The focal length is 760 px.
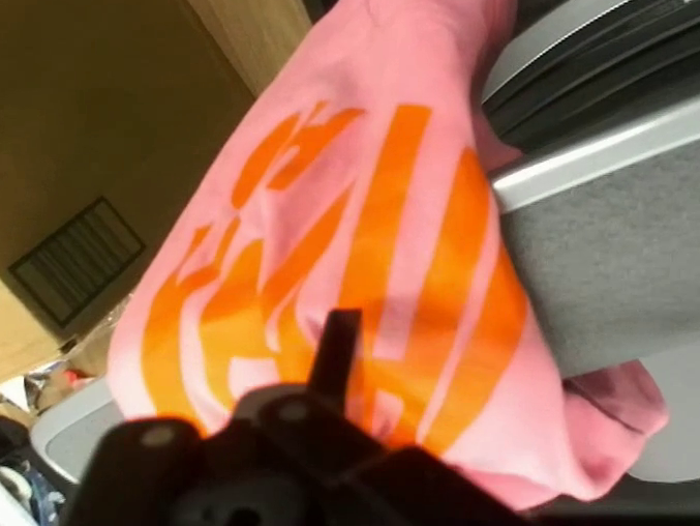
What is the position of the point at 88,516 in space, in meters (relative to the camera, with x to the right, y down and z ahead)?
(-0.031, 0.031, 0.097)

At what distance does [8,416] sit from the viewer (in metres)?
0.907

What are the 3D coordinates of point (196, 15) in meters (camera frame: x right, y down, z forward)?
(-0.109, -0.179, 0.553)

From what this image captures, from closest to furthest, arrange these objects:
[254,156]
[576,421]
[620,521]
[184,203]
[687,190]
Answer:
[620,521] < [687,190] < [576,421] < [254,156] < [184,203]

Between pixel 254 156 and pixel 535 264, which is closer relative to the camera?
pixel 535 264

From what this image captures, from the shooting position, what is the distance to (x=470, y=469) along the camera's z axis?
0.688ft

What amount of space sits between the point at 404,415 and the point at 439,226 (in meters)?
0.053

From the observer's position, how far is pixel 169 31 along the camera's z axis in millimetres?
523

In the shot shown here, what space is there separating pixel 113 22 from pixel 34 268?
7.23 inches

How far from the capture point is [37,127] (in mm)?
411

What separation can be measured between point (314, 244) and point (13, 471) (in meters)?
0.847

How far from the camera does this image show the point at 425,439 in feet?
0.655

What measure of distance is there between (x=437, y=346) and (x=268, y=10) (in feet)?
1.371

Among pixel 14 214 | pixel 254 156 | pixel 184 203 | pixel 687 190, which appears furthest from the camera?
pixel 184 203

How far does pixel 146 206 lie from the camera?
1.475 ft

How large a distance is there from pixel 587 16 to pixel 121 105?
1.515 ft

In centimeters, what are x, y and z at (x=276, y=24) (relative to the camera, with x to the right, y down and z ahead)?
(-5.1, -16.9, 53.9)

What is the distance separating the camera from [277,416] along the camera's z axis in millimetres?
116

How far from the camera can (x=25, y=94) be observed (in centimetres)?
41.1

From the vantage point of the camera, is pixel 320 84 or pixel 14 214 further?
pixel 14 214

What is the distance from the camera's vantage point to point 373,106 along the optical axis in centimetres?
19.2

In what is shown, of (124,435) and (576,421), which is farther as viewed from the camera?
(576,421)

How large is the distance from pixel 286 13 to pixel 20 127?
0.208 metres
